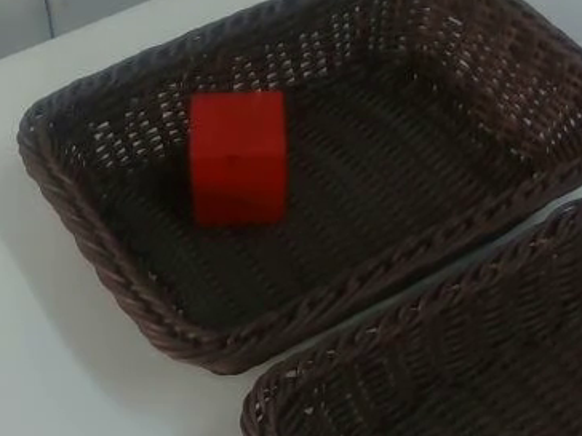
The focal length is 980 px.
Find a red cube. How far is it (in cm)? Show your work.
Pixel: (235, 130)
Edges: (236, 94), (240, 224)
Apparent span = sqrt((240 - 236)**2 + (224 - 94)**2) = 130 px
Actual span ~ 6.8 cm
Distance = focal length * actual span / apparent span = 980 * 6.8 / 130 = 51.3 cm
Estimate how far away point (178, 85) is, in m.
0.54
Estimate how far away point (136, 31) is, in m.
0.65
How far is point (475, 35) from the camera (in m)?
0.57
